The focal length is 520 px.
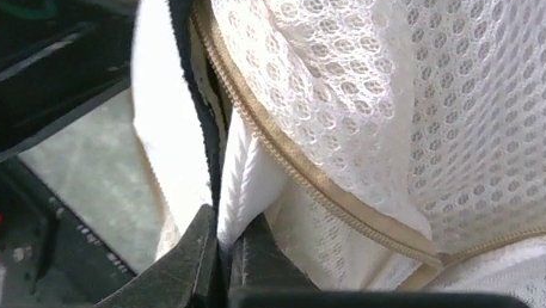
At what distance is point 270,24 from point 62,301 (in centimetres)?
32.8

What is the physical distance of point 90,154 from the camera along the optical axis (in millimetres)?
344

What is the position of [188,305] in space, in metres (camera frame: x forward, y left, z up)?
(0.076, 0.012, -0.022)

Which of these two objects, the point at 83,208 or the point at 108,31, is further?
the point at 83,208

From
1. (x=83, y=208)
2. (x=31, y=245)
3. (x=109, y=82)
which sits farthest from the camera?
(x=31, y=245)

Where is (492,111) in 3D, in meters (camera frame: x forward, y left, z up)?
(0.139, -0.058, 0.011)

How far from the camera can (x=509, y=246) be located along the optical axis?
6.09 inches

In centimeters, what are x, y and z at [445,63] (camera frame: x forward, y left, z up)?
(13.0, -4.3, 2.3)

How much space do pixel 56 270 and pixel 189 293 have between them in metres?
0.334

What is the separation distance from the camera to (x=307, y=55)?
0.117 meters

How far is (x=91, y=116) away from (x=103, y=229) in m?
0.076

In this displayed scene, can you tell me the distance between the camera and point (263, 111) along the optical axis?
0.359ft

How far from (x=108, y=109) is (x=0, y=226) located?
0.526 ft

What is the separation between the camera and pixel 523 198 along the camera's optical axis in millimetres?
152

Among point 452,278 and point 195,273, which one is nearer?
point 195,273

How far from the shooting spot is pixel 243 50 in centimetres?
11.0

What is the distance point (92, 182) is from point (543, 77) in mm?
285

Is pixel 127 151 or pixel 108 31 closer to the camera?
pixel 108 31

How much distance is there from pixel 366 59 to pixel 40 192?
33.4 cm

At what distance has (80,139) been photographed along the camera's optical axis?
35.1 cm

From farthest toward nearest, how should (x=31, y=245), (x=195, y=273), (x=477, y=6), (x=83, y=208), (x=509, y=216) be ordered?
(x=31, y=245), (x=83, y=208), (x=509, y=216), (x=477, y=6), (x=195, y=273)

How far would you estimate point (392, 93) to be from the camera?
0.119 m

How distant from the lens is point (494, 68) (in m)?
0.133
